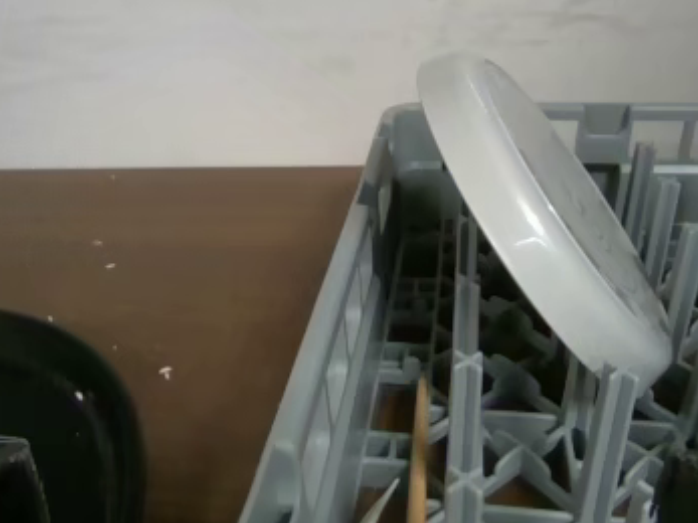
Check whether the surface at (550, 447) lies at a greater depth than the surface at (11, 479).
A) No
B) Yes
B
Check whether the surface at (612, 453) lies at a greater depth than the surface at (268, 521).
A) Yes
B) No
A
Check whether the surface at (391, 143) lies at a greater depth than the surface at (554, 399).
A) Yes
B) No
A
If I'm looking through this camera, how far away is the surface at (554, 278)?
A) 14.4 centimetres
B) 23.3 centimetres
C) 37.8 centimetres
B
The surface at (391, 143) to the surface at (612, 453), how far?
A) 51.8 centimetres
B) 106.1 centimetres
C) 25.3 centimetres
C
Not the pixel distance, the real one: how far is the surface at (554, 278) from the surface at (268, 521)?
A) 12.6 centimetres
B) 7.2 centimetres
A
